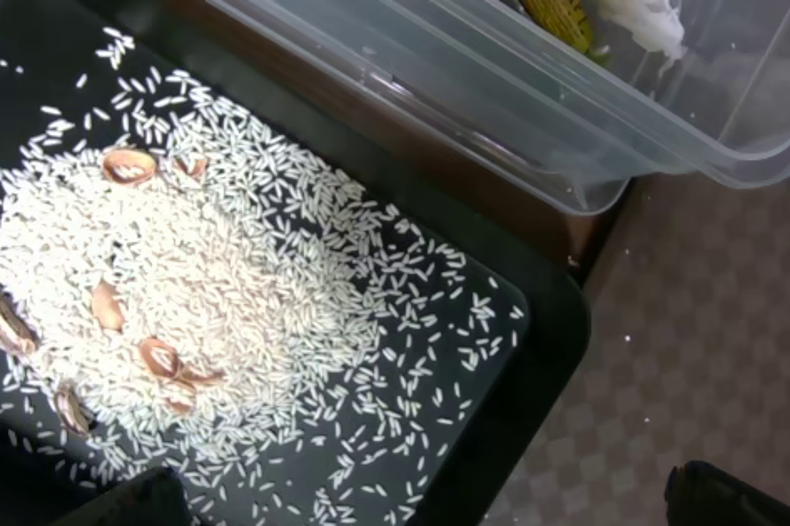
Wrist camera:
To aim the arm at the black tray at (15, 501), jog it 15.7 cm left and 8.8 cm down.
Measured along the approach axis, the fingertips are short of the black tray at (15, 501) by 8.1 cm.
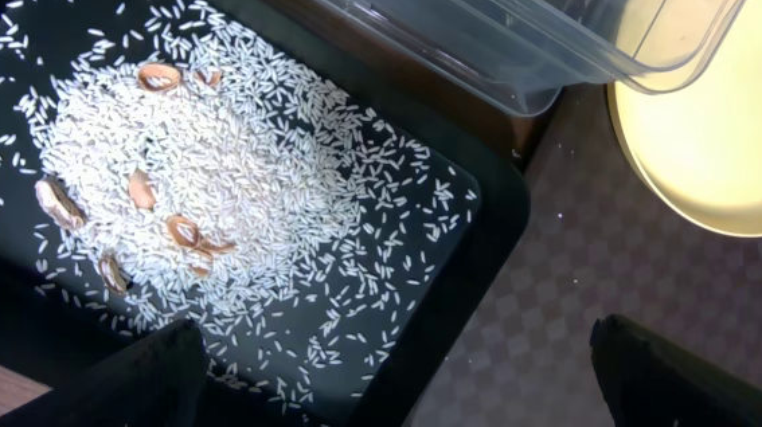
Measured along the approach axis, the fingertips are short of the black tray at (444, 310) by 11.1 cm.
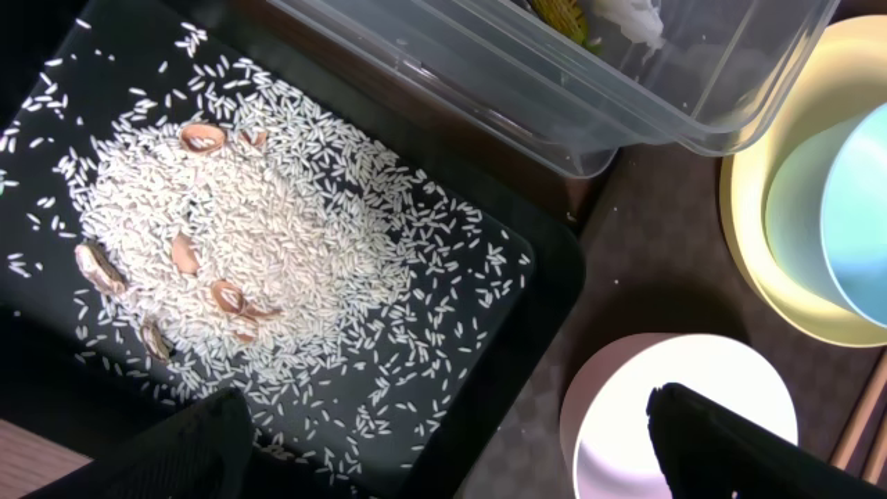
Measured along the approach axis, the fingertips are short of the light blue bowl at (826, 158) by 15.1 cm.
